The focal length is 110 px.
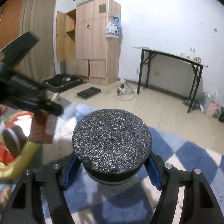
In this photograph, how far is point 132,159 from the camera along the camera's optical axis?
7.2cm

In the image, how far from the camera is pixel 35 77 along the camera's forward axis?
1.682 m

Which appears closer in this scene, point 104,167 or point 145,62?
point 104,167

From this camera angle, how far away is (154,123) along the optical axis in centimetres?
112.5

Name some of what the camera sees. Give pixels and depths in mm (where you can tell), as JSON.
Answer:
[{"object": "yellow basin", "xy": [17, 163]}, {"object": "folding table", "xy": [170, 56]}, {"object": "wooden wardrobe", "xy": [92, 43], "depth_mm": 1608}, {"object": "round black tin", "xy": [112, 137], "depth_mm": 84}]

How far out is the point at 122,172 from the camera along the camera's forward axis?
0.066 m

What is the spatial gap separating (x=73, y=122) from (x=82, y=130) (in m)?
0.250

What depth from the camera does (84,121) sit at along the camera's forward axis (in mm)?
96

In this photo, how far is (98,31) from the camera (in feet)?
4.729

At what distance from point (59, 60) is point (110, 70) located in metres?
1.152

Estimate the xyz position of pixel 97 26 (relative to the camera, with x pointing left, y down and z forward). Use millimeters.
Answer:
(231, -1454, 1391)

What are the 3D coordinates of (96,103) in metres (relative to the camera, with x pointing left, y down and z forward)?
(0.210, -0.118, 1.409)

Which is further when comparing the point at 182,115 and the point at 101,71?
the point at 101,71

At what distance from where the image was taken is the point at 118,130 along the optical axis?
0.089m

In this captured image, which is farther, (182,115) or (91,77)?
(91,77)

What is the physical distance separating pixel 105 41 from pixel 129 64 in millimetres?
664

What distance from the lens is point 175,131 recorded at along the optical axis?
40.05 inches

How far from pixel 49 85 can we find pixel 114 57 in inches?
49.83
